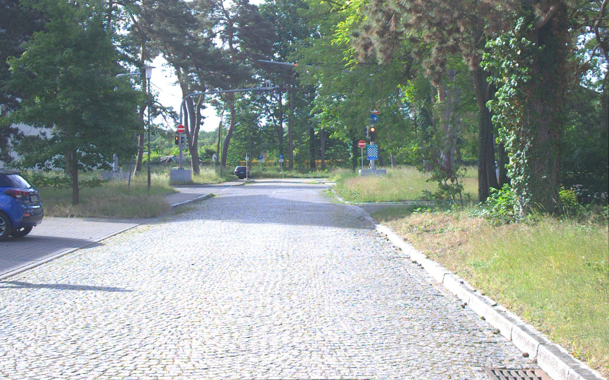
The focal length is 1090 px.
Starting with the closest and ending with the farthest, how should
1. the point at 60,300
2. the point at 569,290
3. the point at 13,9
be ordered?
the point at 569,290 → the point at 60,300 → the point at 13,9

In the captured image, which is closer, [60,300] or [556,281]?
[556,281]

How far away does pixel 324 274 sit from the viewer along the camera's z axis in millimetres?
14760

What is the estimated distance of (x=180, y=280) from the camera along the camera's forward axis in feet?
46.0

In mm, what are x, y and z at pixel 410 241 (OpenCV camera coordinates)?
(1981, 1008, 19829)

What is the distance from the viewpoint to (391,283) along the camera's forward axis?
13.9m

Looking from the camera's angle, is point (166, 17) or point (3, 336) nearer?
point (3, 336)

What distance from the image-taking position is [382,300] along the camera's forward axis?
40.2ft

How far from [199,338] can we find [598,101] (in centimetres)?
1894

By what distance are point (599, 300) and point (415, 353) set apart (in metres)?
2.26

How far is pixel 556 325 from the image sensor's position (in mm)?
9401

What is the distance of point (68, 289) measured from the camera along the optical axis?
13.3 meters

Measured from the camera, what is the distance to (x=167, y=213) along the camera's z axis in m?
32.7

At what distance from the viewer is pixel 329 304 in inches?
463

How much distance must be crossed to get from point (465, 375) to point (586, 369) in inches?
35.2

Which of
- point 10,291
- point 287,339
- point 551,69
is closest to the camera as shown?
point 287,339

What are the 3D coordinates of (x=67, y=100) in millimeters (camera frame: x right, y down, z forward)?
(-7717, -2788, 35723)

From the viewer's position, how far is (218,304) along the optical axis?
11.6 meters

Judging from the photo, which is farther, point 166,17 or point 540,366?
point 166,17

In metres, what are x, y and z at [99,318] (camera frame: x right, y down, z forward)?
(-2.00, 1.29, 10.70)

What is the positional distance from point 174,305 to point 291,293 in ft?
5.40

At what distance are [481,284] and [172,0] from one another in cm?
6685

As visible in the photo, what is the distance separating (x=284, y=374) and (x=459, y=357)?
1.73 m
